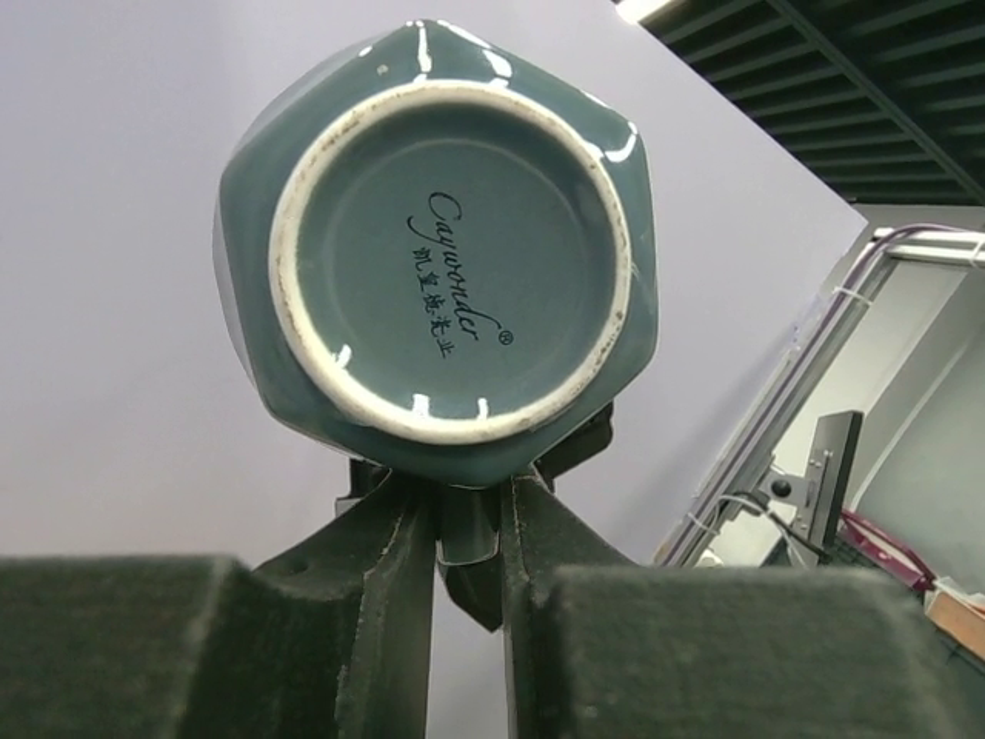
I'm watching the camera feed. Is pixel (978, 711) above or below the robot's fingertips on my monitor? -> Below.
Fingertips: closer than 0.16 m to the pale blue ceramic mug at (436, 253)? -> Yes.
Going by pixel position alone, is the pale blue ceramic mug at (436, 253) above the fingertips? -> Yes.
